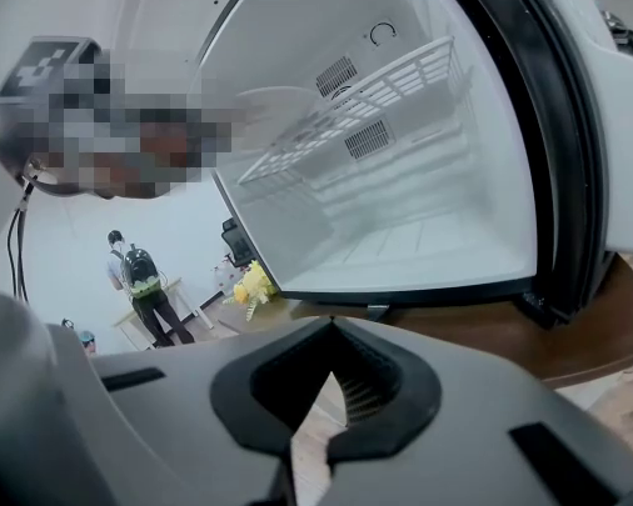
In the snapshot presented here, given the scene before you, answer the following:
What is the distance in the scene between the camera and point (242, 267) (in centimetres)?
334.0

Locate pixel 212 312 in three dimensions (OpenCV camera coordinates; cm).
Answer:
(-156.5, 92.1, 268.8)

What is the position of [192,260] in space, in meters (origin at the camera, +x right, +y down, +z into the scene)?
(-2.120, 0.171, 2.998)

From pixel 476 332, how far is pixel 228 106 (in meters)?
0.320

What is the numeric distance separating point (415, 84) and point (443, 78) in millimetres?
47

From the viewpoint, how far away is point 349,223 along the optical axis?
1.469ft

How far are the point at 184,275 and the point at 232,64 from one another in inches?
136.60

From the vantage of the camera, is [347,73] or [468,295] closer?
[468,295]

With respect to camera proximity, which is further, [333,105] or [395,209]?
[395,209]

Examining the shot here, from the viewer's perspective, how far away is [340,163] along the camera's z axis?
38.1 centimetres

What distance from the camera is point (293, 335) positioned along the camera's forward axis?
0.090m

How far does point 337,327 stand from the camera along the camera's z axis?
0.101 m

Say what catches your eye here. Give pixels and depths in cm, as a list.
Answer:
- fridge (377,224): 40.2 cm

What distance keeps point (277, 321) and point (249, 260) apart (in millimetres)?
2972

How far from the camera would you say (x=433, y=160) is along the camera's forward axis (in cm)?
26.9

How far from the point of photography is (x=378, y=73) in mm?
117

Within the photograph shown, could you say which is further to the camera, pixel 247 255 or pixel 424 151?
pixel 247 255

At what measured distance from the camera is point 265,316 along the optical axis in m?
0.413
